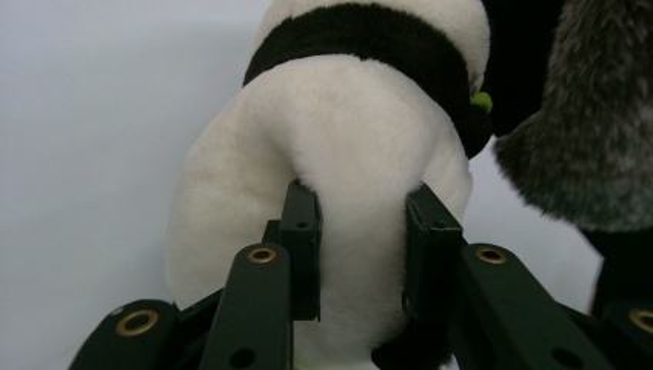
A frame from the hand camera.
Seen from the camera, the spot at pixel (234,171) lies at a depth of 9.9 cm.
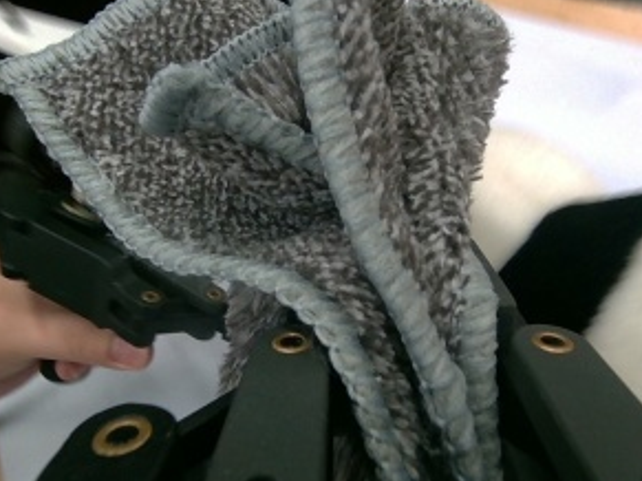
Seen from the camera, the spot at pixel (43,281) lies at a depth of 17.7 cm.
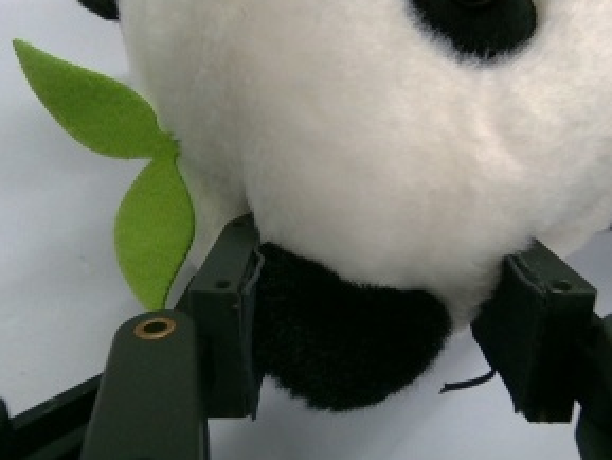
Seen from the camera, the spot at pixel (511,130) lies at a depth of 10.4 cm.
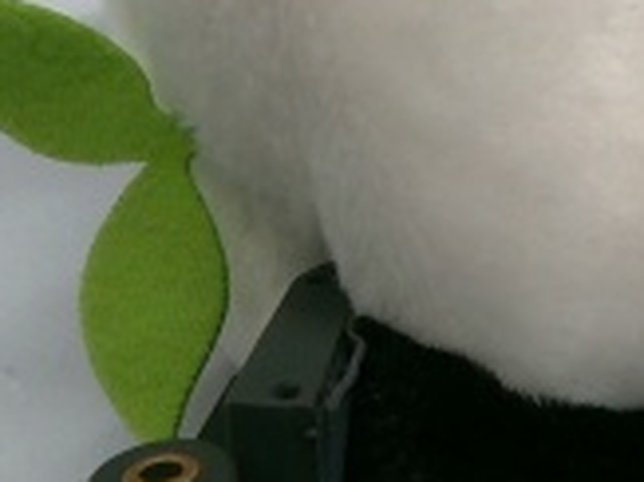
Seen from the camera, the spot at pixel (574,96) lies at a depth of 9.5 cm.
